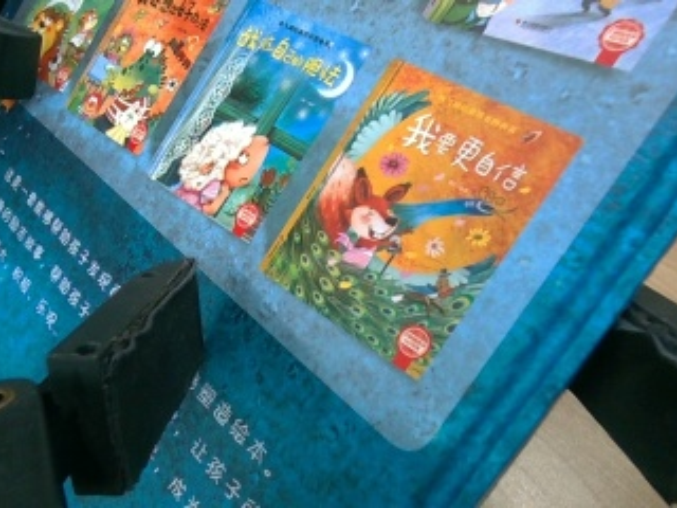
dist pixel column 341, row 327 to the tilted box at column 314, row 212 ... 0.9 inches
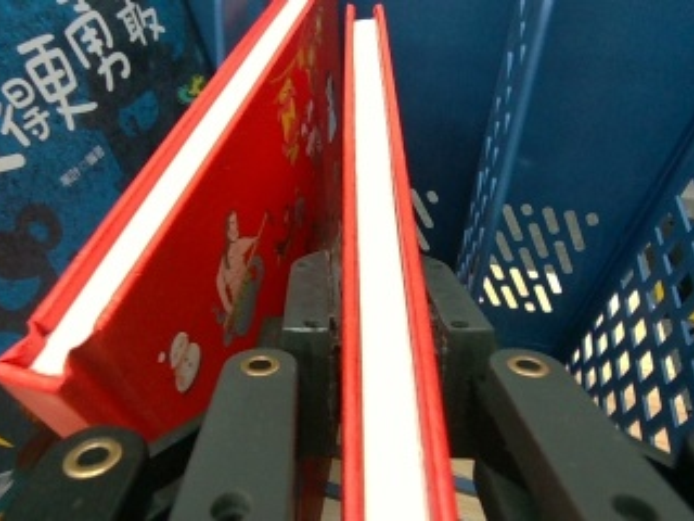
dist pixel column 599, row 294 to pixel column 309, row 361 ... 9.7 inches
